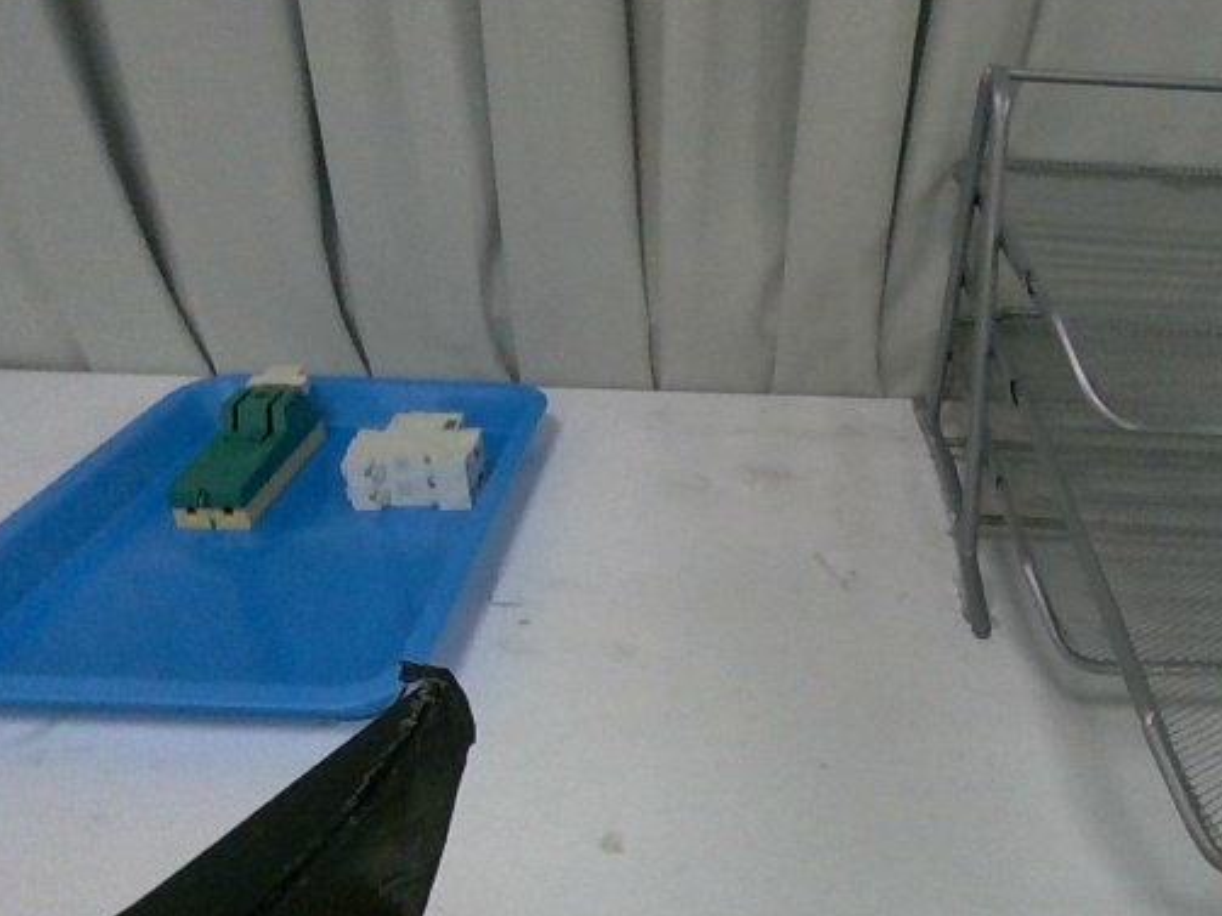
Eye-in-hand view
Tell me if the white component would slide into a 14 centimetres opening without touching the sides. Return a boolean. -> True
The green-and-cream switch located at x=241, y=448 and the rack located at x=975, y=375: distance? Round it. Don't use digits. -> Forty-five centimetres.
